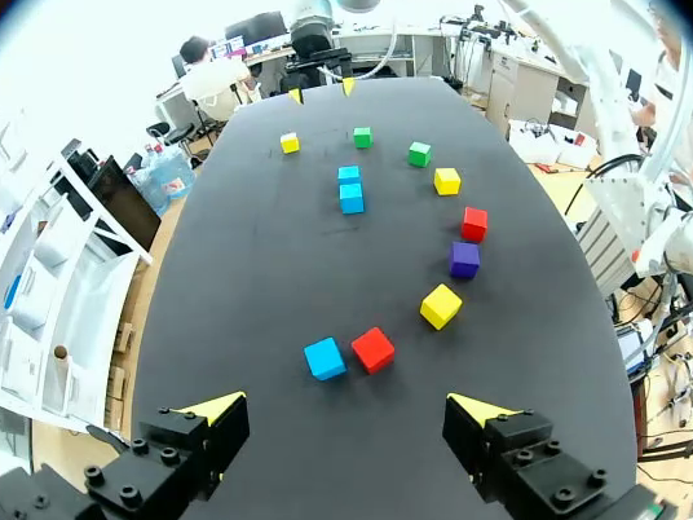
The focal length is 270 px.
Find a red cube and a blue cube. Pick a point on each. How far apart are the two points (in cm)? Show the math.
Red cube: at (374, 347), depth ≈ 25.2 cm
Blue cube: at (325, 360), depth ≈ 25.3 cm
Offset across the image ≈ 4.8 cm
Depth offset = 25.3 − 25.2 = 0.1 cm
Total distance = √(offset across the image² + depth offset²) = √(4.8² + 0.1²) = 4.8 cm
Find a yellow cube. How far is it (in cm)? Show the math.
Position in the image: (440, 305)
Edges: (429, 295), (452, 318)
Apparent size = √((452 − 429)² + (318 − 295)²) = 33 px
Real size ≈ 3.3 cm
Depth = focal length × real size / apparent size = 270 × 3.3 / 33 = 27.0 cm
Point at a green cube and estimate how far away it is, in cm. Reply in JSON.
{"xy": [419, 150], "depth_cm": 38.7}
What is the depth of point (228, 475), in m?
0.231
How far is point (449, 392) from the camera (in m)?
0.248
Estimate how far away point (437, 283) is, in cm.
30.6
